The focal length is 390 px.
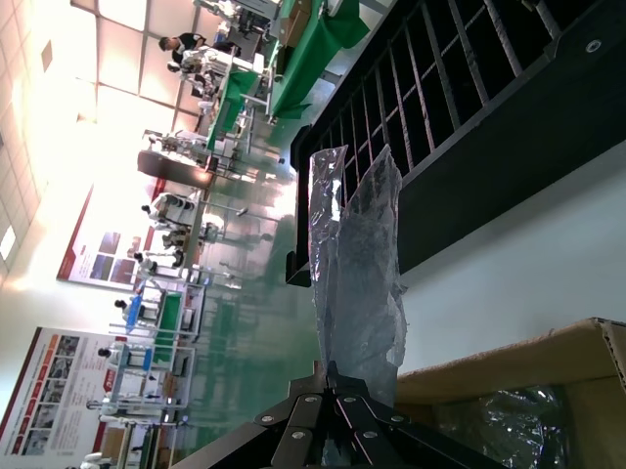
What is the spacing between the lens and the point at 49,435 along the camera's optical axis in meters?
5.770

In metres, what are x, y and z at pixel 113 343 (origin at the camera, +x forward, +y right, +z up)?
(6.052, -3.121, -1.760)

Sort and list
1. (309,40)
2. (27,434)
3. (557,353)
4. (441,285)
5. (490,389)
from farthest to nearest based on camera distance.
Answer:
(27,434), (309,40), (441,285), (490,389), (557,353)

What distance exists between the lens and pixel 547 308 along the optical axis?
0.406 m

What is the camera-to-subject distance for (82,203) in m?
7.000

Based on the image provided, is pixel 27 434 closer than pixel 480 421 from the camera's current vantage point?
No

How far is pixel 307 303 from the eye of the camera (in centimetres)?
290.1

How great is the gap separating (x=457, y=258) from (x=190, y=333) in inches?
241.45

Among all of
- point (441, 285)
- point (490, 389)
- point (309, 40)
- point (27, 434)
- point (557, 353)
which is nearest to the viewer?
point (557, 353)

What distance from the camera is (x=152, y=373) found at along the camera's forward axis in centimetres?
620.4

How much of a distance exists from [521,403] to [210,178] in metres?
7.557

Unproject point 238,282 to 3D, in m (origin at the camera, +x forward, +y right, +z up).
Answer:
(4.934, -0.927, -0.643)

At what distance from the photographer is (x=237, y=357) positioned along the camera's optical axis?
4241 millimetres

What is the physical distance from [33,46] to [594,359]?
23.292 ft

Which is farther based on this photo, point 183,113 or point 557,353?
point 183,113

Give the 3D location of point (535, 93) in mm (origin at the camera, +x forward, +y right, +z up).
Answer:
(321, 190, 118)

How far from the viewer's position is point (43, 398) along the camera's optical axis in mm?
5885

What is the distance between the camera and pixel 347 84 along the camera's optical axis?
68.8 cm

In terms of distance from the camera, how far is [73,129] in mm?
7346

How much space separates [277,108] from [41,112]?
19.601ft

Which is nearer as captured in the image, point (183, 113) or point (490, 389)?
point (490, 389)

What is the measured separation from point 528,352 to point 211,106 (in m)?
6.559

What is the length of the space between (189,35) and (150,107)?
1808 mm
